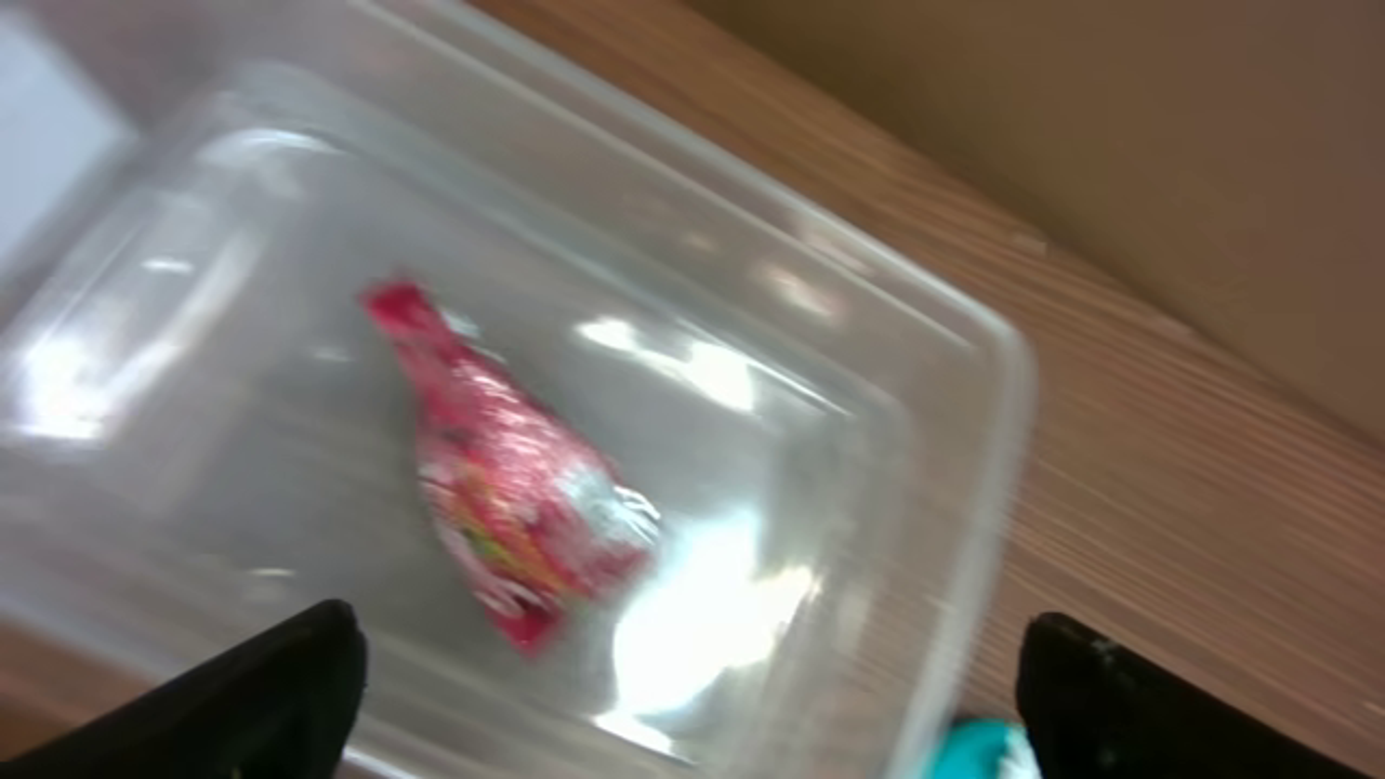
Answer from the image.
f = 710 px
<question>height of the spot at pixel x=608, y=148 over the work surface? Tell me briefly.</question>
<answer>It's 4.1 centimeters up.</answer>
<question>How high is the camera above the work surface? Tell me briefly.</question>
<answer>The camera is at 29.0 centimeters.</answer>
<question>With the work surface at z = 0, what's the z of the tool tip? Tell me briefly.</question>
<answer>The tips are 19.3 centimeters up.</answer>
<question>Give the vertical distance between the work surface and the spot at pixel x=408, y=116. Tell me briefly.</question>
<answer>It's 2.0 centimeters up.</answer>
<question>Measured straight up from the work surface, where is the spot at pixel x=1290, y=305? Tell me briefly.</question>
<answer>It's 5.5 centimeters up.</answer>
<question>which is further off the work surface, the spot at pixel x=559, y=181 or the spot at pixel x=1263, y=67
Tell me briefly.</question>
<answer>It's the spot at pixel x=1263, y=67.</answer>
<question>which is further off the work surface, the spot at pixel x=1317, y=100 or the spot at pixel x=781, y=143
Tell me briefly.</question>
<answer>The spot at pixel x=1317, y=100 is higher.</answer>
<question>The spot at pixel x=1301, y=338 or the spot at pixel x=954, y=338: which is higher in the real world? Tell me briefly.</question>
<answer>It's the spot at pixel x=1301, y=338.</answer>
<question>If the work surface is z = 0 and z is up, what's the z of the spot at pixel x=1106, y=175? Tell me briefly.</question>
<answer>Its height is 6.0 centimeters.</answer>
